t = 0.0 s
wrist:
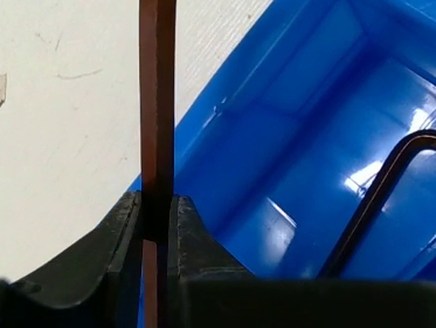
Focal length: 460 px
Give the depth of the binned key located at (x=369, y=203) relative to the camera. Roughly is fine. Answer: 0.21 m
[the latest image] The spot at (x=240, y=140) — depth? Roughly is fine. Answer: 0.19 m
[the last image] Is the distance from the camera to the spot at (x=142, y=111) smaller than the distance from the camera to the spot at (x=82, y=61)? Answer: yes
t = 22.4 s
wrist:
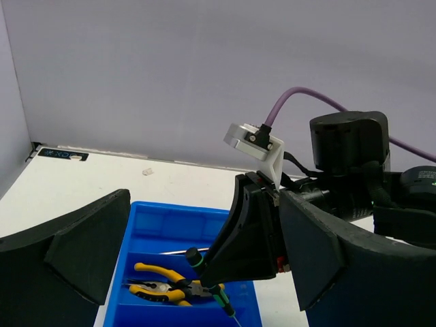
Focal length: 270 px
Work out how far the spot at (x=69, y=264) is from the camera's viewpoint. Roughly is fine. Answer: 0.09 m
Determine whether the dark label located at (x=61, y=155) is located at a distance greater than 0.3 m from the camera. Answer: yes
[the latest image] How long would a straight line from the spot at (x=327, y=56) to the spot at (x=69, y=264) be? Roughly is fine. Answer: 0.69 m
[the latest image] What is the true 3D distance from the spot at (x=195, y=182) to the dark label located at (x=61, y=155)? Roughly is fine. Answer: 0.34 m
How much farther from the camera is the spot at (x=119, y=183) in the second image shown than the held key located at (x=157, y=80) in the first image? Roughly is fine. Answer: 0.49 m
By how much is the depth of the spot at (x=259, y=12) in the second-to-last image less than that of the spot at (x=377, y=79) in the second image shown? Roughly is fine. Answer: 0.42 m
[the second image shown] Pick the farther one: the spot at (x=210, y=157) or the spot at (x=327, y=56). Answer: the spot at (x=210, y=157)
